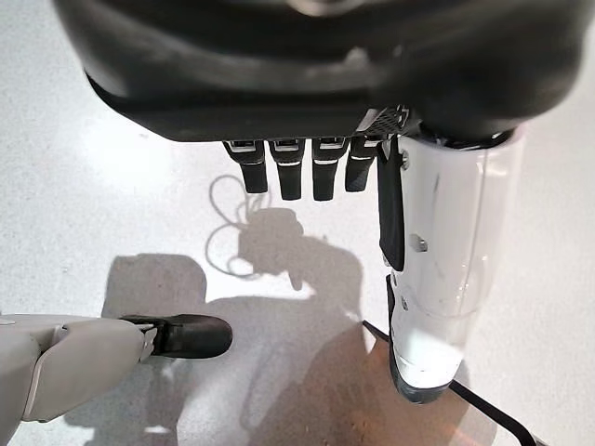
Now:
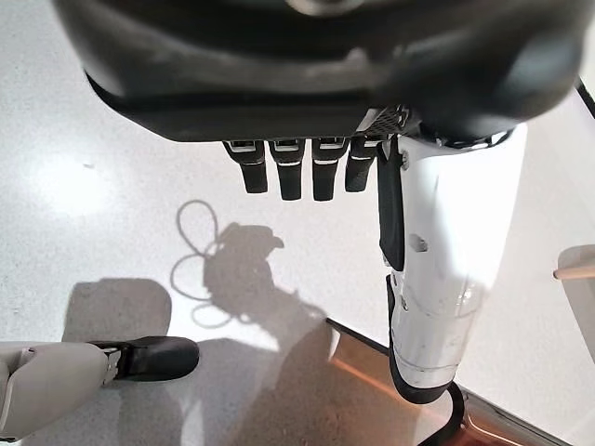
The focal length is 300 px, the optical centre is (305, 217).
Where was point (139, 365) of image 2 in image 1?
[175, 343]
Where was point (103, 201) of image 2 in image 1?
[154, 171]
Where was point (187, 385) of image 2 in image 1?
[217, 365]
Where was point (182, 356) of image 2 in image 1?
[215, 337]
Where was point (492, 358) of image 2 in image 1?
[540, 389]
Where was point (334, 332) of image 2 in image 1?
[369, 336]
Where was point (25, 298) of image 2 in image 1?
[75, 258]
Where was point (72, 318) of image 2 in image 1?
[116, 283]
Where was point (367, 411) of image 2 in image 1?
[396, 423]
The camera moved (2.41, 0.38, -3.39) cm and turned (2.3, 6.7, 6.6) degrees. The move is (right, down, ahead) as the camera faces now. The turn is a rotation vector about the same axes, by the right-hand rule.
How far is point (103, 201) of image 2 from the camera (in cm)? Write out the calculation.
Match in image 1: (154, 171)
Lens distortion: small
With the camera's turn undone = (154, 171) rotated by (-2.3, -6.7, -6.6) degrees = (104, 201)
Parallax in x = 104 - 103 = 1 px, too small to triangulate
Depth ≈ 56.7 cm
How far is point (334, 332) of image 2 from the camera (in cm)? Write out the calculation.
Match in image 1: (369, 336)
Lens distortion: small
With the camera's turn undone = (369, 336) rotated by (-2.3, -6.7, -6.6) degrees = (348, 341)
Parallax in x = 348 - 334 = 14 px
Pixels from centre = 348 - 305 = 43 px
Depth = (focal length · move right - pixels from centre · move ahead) / parallax = (300 · 2.41 - 43 · (-3.39)) / 14 = (723 - (-145.77)) / 14 = 868.77 / 14 = 62.1 cm
